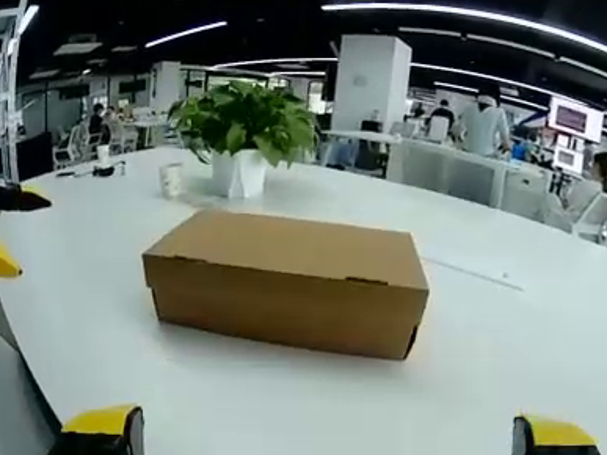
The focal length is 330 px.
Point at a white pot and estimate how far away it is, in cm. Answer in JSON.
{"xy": [240, 171], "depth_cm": 80.0}
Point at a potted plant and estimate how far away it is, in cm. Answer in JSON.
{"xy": [240, 127], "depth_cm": 68.8}
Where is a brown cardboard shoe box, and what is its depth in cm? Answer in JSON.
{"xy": [328, 287], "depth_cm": 30.8}
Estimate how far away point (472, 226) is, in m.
0.812
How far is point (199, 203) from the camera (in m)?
0.768
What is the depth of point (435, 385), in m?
0.305
